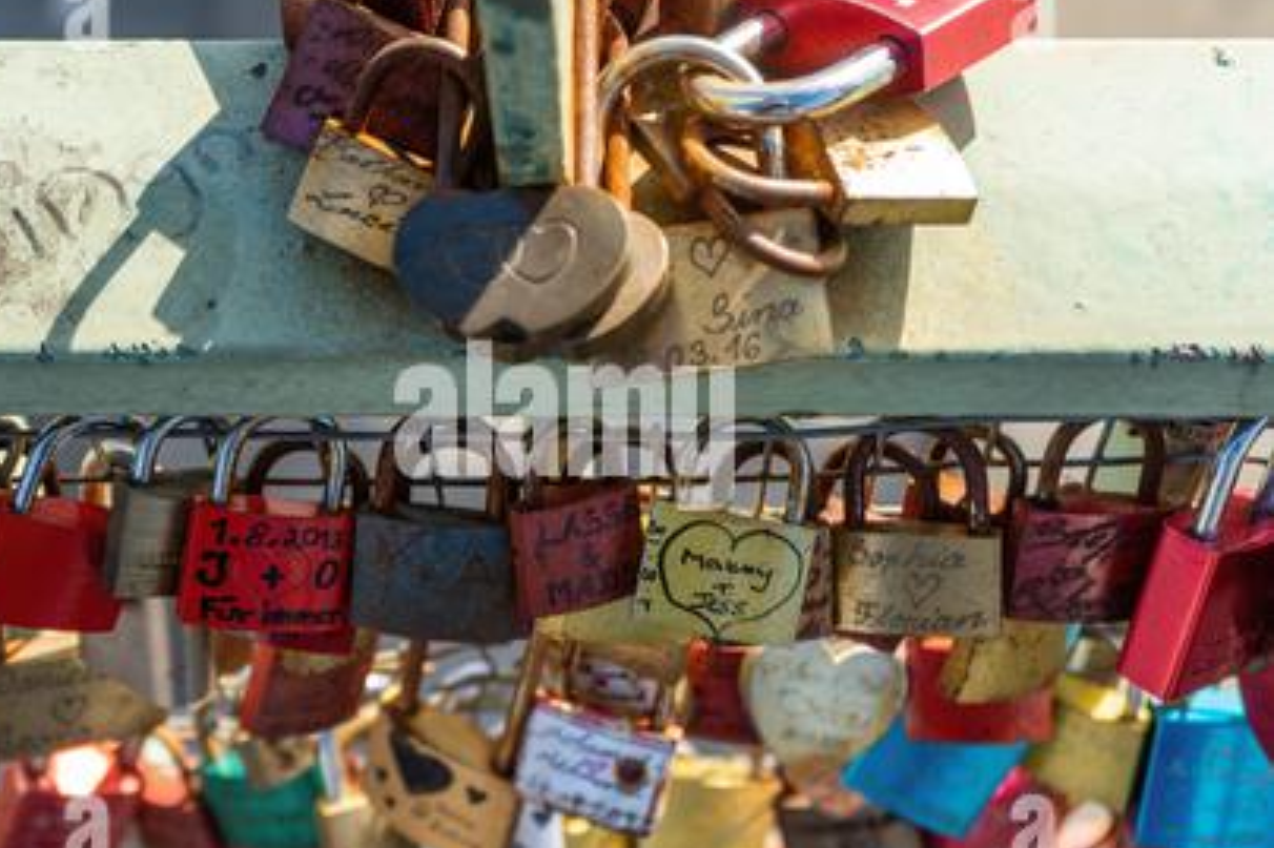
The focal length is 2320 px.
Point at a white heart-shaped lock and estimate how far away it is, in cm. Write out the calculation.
Pixel: (821, 701)
Edges: (748, 707), (906, 685)
Size in pixels = sqrt((906 - 748)**2 + (707 - 685)**2) = 160 px
Real size ~ 4.6 cm
Distance = focal length * real size / size in pixels = 2320 * 4.6 / 160 = 66.7 cm
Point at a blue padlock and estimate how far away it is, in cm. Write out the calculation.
Pixel: (931, 780)
Edges: (843, 780), (1001, 780)
Size in pixels = 1001 - 843 = 158 px
Real size ~ 4.8 cm
Distance = focal length * real size / size in pixels = 2320 * 4.8 / 158 = 70.5 cm
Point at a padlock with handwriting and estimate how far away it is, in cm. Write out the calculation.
Pixel: (730, 565)
Edges: (638, 616), (808, 524)
Size in pixels = sqrt((808 - 638)**2 + (616 - 524)**2) = 193 px
Real size ~ 4.5 cm
Distance = focal length * real size / size in pixels = 2320 * 4.5 / 193 = 54.1 cm
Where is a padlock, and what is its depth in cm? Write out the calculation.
Pixel: (853, 168)
Edges: (685, 159), (972, 178)
Size in pixels = sqrt((972 - 685)**2 + (178 - 159)**2) = 288 px
Real size ~ 5.8 cm
Distance = focal length * real size / size in pixels = 2320 * 5.8 / 288 = 46.7 cm
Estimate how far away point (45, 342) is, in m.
0.48
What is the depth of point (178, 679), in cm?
67.5
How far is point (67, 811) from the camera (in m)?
0.76
